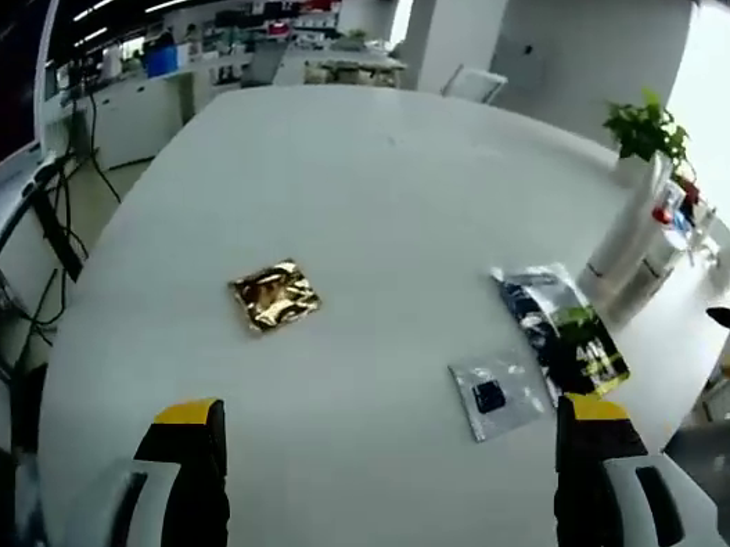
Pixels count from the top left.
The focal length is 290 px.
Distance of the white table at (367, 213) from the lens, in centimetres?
32 cm

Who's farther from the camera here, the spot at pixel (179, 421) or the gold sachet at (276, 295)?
the gold sachet at (276, 295)

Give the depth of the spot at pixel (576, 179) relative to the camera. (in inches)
22 in

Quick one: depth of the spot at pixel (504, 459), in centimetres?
15 cm

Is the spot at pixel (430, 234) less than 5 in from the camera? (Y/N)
N

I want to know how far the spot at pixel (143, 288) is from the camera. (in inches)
9 in

